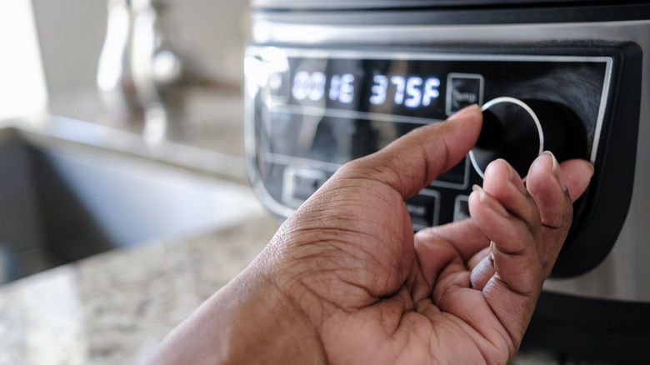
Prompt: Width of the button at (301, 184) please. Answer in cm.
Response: 2.6 centimeters

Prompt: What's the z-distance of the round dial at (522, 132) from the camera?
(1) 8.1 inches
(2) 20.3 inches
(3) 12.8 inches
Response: (3)

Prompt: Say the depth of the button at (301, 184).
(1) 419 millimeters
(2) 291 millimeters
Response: (1)

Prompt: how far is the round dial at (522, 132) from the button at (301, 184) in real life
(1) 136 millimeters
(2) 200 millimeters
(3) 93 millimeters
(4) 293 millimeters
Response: (1)

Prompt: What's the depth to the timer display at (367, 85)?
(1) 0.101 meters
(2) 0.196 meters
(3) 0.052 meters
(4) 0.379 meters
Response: (4)

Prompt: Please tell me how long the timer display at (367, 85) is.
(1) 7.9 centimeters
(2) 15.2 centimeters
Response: (1)

